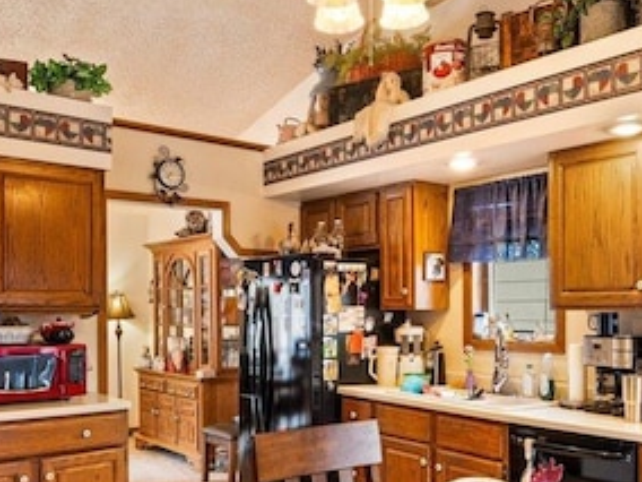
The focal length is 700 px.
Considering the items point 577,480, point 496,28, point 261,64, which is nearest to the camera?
point 577,480

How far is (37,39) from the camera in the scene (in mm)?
4849

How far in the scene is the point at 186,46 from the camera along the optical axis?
520cm

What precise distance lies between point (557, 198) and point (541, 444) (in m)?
1.26

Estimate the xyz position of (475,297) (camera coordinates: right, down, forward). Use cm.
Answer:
(101, 37, 447)

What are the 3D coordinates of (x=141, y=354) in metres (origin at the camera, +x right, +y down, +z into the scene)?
(-2.08, 1.34, 8.20)

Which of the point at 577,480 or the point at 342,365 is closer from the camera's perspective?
the point at 577,480

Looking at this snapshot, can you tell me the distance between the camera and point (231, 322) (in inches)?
246

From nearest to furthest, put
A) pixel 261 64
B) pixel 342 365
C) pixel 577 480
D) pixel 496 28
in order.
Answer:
pixel 577 480 < pixel 496 28 < pixel 342 365 < pixel 261 64

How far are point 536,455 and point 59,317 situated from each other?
2786 mm

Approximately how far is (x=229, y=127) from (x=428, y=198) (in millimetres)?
2052

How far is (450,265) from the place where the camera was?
4624 millimetres

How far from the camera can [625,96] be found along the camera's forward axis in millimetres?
3018

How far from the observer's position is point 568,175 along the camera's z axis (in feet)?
11.6

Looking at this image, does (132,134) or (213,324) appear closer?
(132,134)

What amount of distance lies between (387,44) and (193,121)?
196 cm

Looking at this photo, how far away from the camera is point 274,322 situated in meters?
4.60

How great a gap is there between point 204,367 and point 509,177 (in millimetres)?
3342

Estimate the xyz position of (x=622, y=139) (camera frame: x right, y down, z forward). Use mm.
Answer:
(1421, -469, 3268)

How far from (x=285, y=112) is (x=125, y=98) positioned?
128cm

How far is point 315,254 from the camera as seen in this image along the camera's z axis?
4521mm

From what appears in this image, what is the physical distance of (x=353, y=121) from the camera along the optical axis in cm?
451

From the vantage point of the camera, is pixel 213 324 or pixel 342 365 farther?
pixel 213 324
